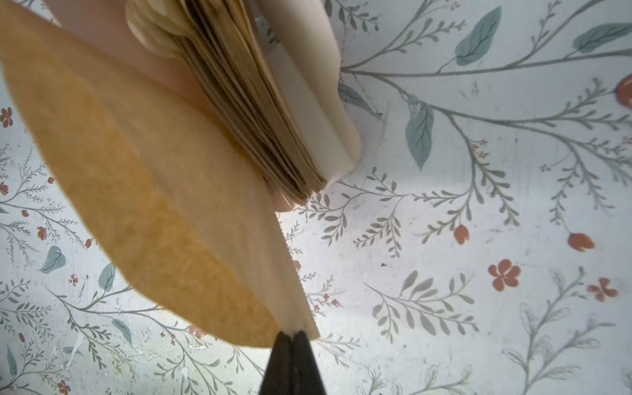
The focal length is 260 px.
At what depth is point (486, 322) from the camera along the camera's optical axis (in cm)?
16.4

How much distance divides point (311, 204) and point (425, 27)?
117 mm

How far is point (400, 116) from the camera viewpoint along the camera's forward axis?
6.33 inches

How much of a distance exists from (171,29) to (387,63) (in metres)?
0.123

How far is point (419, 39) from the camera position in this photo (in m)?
0.156

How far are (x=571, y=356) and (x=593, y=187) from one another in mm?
89

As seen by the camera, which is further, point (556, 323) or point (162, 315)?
point (162, 315)

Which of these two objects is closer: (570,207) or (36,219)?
(570,207)

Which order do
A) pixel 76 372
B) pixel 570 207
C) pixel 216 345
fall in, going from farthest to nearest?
pixel 76 372 → pixel 216 345 → pixel 570 207

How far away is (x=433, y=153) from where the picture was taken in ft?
0.525

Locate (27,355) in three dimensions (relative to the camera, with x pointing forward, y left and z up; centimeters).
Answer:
(22.7, 27.9, -14.3)

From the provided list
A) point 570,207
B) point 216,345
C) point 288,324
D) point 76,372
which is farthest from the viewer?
point 76,372

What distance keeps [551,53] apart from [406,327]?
0.537ft

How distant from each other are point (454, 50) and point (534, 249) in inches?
4.48

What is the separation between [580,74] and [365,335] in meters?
0.181

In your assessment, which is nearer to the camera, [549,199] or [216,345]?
[549,199]

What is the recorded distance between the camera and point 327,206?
17.2 centimetres

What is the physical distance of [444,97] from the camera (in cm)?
15.7

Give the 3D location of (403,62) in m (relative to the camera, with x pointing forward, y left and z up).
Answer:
(0.158, -0.051, 0.074)

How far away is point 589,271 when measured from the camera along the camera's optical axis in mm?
154

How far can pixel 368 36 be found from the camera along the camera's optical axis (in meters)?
0.159

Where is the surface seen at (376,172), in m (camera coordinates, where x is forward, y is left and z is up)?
(0.166, -0.036, 0.014)

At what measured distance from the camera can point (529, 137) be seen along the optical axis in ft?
0.500
